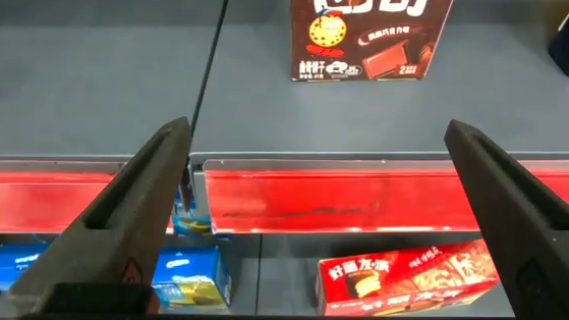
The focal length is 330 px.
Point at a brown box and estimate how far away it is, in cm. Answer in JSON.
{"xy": [374, 12], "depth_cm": 18.9}
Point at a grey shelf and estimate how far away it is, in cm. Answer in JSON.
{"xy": [94, 58], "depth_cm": 24.7}
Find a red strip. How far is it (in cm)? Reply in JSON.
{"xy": [328, 201], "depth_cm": 19.1}
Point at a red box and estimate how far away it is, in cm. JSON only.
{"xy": [410, 277], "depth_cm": 44.4}
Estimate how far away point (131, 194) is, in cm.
8.5
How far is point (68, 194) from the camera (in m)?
0.20
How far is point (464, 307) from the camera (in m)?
0.49
